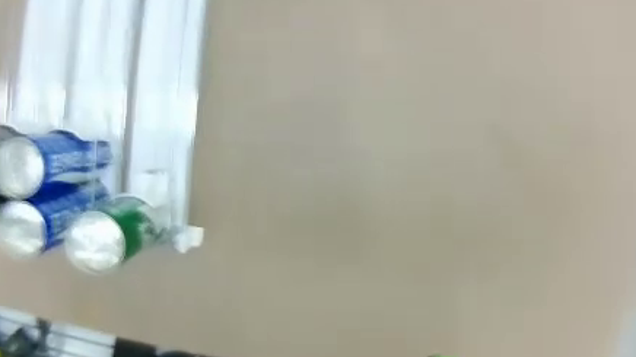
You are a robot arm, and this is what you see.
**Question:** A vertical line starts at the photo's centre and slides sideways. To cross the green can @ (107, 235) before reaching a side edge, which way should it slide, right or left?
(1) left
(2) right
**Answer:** (1) left

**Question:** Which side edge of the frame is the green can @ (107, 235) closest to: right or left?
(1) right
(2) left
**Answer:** (2) left

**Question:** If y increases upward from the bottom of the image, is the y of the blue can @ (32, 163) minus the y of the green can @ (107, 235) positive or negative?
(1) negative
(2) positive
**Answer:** (2) positive

